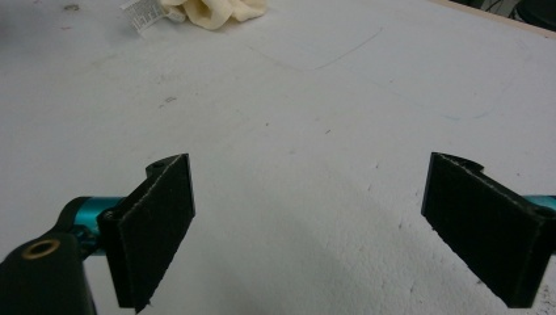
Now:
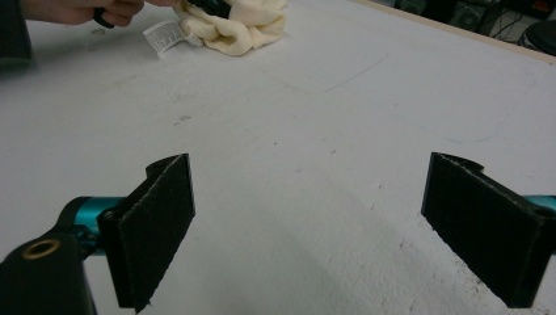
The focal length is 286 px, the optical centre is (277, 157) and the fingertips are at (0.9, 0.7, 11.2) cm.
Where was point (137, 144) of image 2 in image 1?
[120, 128]
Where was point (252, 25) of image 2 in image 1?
out of view
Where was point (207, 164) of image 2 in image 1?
[196, 148]
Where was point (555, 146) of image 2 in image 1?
[552, 122]
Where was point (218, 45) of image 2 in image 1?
[202, 21]
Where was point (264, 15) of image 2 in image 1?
out of view
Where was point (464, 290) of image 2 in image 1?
[464, 270]
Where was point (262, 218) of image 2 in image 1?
[256, 203]
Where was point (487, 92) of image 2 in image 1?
[483, 67]
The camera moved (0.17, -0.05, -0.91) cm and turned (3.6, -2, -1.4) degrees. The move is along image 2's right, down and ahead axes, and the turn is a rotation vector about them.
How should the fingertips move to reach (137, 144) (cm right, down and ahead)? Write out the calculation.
In image 1: (120, 128)
Lens distortion: small
Without the rotation = (120, 128) rotated by (-3.6, 2, 1.4) degrees = (134, 143)
Disparity in x = 134 - 137 = -3 px, too small to triangulate
Depth by eye ≈ 21.7 cm
Right of the camera = (x - centre x) · depth / focal length = (137 - 277) · 21.7 / 286 = -10.6 cm
Down from the camera = (y - centre y) · depth / focal length = (144 - 157) · 21.7 / 286 = -1.0 cm
Offset = (right, down, depth) - fingertips = (-10.6, -1.0, 21.7) - (0.9, 0.7, 11.2) = (-11.5, -1.7, 10.5) cm
If I closed now, would that point be between the fingertips? no
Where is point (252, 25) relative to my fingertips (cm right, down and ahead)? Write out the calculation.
In image 1: out of view, so can't triangulate
Depth by eye ≈ 32.3 cm
Right of the camera = (x - centre x) · depth / focal length = (252 - 277) · 32.3 / 286 = -2.8 cm
Down from the camera = (y - centre y) · depth / focal length = (25 - 157) · 32.3 / 286 = -14.9 cm
Offset = (right, down, depth) - fingertips = (-2.8, -14.9, 32.3) - (0.9, 0.7, 11.2) = (-3.7, -15.6, 21.1) cm
If I closed now, would that point be between the fingertips? no
